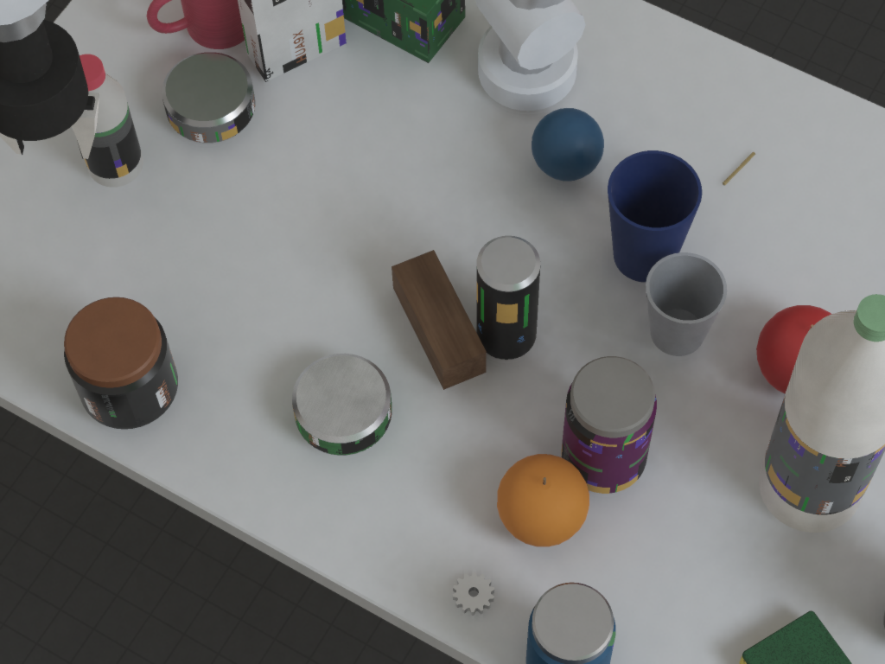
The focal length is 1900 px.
- So how far away from us is the bottle near x=113, y=130 in this picture? No need to be exact.
- 1.7 m.
- Estimate the true distance between the ball near x=567, y=144 and the jar near x=570, y=627. No need to be exact.
- 0.5 m.
- How far is the can near x=507, y=296 from where the picture was taken? No need to be exact.
- 1.6 m.
- How far is the bottle near x=113, y=130 away from the can near x=507, y=296? No need to be exact.
- 0.4 m.
- depth from camera for the ball near x=567, y=144
No need to be exact.
- 1.7 m.
